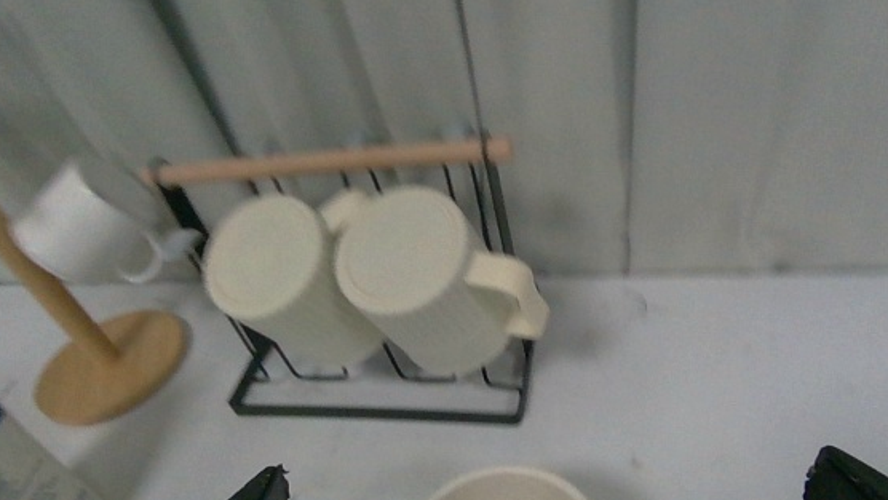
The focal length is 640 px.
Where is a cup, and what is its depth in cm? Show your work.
Location: (90, 227)
Edges: (46, 184), (151, 278)
Size in pixels = √((151 - 46)² + (278 - 184)²) = 141 px
Physical size ≈ 9.7 cm
Distance from the camera = focal length · physical size / size in pixels = 640 · 9.7 / 141 = 44.0 cm
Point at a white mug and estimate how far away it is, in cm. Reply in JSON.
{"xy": [416, 270], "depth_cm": 32.6}
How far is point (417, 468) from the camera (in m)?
0.427
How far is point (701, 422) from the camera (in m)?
0.413
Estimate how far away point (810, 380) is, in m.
0.421
